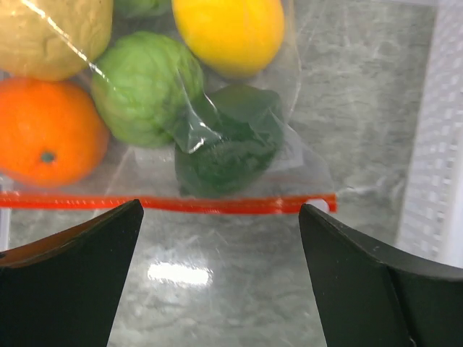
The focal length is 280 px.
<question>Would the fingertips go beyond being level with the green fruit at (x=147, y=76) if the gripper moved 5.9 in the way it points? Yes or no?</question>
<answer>Yes</answer>
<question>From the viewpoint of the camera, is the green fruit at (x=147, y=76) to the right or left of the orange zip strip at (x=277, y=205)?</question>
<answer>left</answer>
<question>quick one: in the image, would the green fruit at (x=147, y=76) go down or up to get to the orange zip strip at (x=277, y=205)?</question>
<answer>down</answer>
